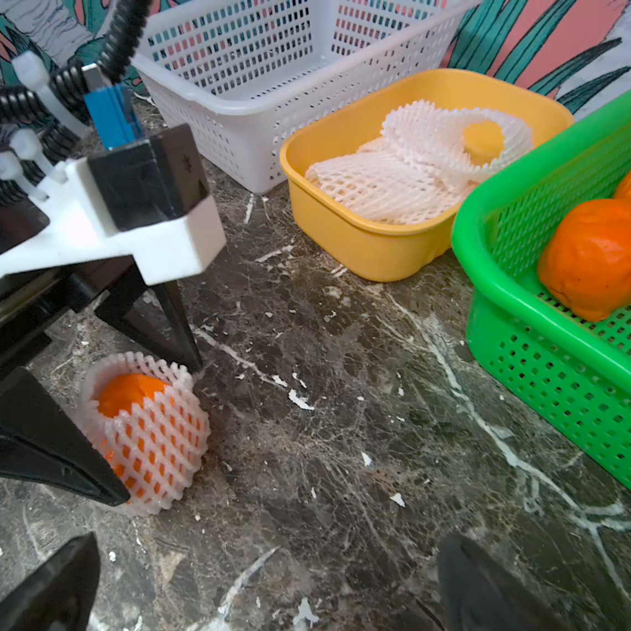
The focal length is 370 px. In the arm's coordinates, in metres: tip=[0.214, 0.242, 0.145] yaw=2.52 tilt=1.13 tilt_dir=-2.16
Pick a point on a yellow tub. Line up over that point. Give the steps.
Yellow tub: pixel (370, 246)
Spot straight below the gripper: (282, 608)
Error right in the image ≈ 0.074 m
Error up in the image ≈ 0.211 m
Image right, in the arm's axes = (cos(yaw), sin(yaw)) = (cos(2.52), sin(2.52)) = (-0.813, 0.582)
Image up, in the arm's axes = (-sin(yaw), cos(yaw)) = (-0.582, -0.813)
Move = error right * image right + error up * image up = 0.074 * (-0.813, 0.582) + 0.211 * (-0.582, -0.813) = (-0.183, -0.128) m
New position = tip + move = (0.214, 0.242) + (-0.183, -0.128) = (0.031, 0.114) m
Distance to move = sqrt((-0.183)^2 + (-0.128)^2) = 0.223 m
Already lined up (within 0.02 m)? 0.223 >= 0.02, so no
